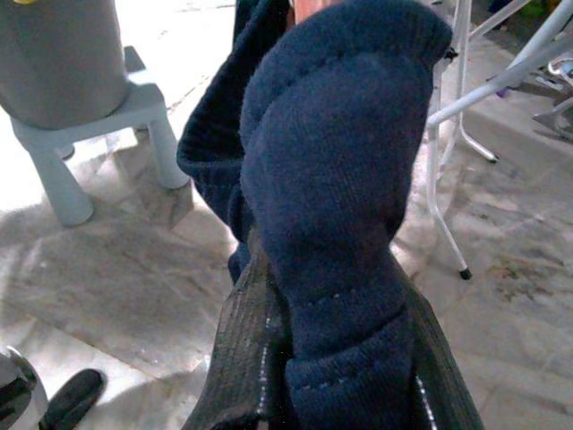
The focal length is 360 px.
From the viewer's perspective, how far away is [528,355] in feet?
2.828

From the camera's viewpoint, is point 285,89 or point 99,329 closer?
point 285,89

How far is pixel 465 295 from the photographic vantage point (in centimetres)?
91.3

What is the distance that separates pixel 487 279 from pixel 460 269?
0.279ft

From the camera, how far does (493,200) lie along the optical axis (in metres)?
1.083

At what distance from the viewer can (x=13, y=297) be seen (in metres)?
0.808

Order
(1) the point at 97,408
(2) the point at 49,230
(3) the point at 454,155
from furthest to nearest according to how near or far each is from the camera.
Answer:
(3) the point at 454,155
(2) the point at 49,230
(1) the point at 97,408

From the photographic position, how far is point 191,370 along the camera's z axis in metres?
0.766

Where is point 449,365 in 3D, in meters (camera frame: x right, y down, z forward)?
(0.028, 0.026, 0.061)

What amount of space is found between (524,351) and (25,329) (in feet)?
3.704

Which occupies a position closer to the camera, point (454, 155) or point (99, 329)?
point (99, 329)

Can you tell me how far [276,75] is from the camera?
61 mm

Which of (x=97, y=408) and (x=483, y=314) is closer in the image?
(x=97, y=408)

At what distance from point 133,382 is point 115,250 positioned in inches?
12.12

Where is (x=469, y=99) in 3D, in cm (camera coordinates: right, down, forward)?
(33.0, -19.9, 65.2)

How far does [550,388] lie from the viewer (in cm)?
83.5

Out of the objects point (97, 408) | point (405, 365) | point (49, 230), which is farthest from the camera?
point (49, 230)

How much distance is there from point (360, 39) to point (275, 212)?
3.0 cm

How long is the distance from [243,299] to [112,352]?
84.0 cm

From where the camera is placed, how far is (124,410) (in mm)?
718

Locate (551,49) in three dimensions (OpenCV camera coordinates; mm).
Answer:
(402, -243, 551)

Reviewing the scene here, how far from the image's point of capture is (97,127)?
74.3cm

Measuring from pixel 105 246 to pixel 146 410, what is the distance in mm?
386
